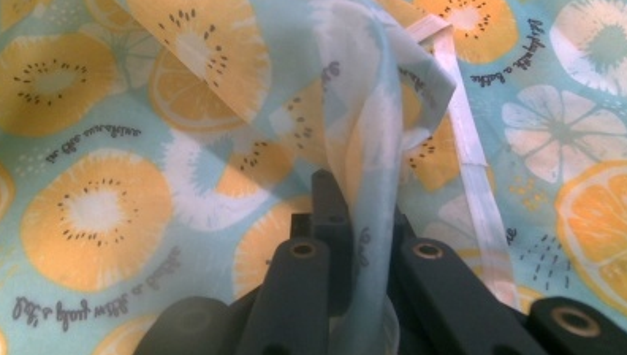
- Which of these two is further from the camera: the spot at pixel (22, 152), the spot at pixel (258, 198)?
- The spot at pixel (22, 152)
- distance camera the spot at pixel (585, 236)
- 111 mm
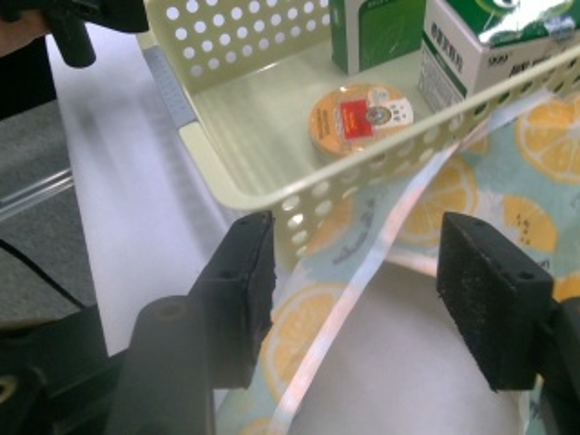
- Which of these two is further from the camera: the spot at pixel (544, 165), the spot at pixel (479, 323)?
- The spot at pixel (544, 165)
- distance camera the spot at pixel (338, 339)
- 205 mm
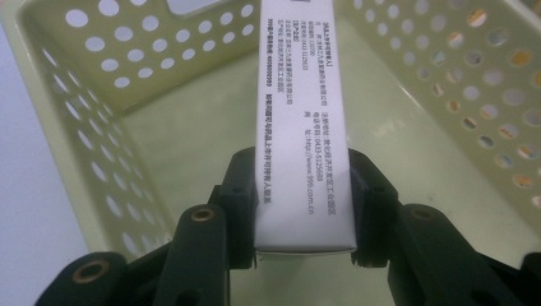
- distance camera the spot at pixel (513, 152)
- 164 mm
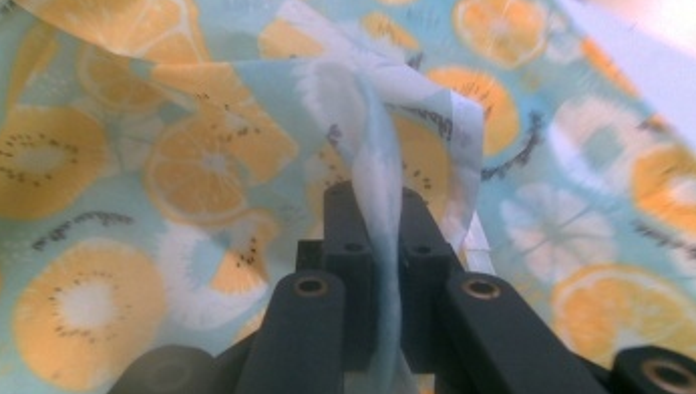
- distance camera the spot at pixel (149, 200)
- 157 mm
